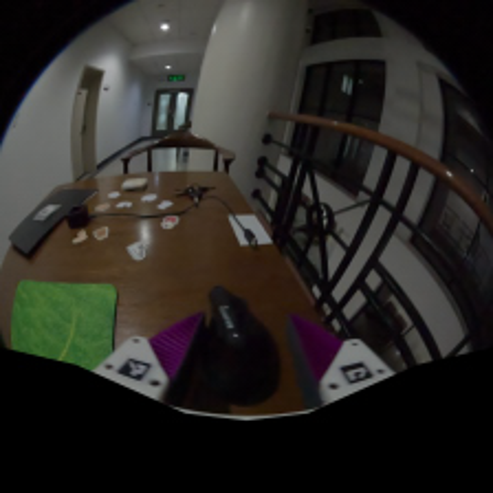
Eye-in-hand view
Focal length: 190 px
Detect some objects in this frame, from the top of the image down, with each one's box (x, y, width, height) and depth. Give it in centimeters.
1. wooden chair: [121, 130, 114, 44]; 106.4 cm
2. black cable: [202, 196, 56, 53]; 34.0 cm
3. white paper sheet: [229, 213, 44, 33]; 38.8 cm
4. small paper sticker: [161, 216, 17, 13]; 34.1 cm
5. small paper sticker: [92, 227, 16, 13]; 27.5 cm
6. small paper sticker: [128, 242, 17, 20]; 26.4 cm

